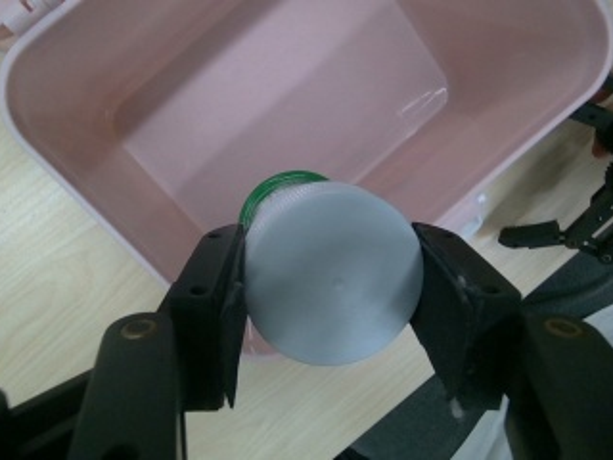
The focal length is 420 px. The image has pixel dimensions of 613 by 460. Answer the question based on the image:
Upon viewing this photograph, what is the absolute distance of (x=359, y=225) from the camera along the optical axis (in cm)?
8.5

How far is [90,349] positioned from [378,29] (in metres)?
0.30

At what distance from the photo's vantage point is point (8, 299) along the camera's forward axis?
0.27 meters

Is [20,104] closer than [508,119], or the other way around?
[20,104]

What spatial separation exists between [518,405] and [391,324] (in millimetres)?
27

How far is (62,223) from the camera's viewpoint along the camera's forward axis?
0.27m

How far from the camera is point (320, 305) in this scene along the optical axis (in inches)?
3.38

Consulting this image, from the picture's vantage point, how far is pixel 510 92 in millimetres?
237

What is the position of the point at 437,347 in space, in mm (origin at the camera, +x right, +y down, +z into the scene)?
(26, 24, 84)

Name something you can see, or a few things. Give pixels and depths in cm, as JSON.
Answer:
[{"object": "grey-bottomed bottle", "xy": [328, 271], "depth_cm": 8.5}]

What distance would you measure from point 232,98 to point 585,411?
260mm

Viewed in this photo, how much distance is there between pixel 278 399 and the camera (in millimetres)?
325

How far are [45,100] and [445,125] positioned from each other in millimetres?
234

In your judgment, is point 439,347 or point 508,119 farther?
point 508,119

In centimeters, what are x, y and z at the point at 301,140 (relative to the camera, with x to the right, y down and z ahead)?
(-0.4, -6.2, 28.8)

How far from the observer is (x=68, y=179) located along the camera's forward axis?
5.93 inches

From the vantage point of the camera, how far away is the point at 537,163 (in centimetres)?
33.4

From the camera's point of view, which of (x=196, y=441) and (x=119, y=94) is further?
(x=196, y=441)
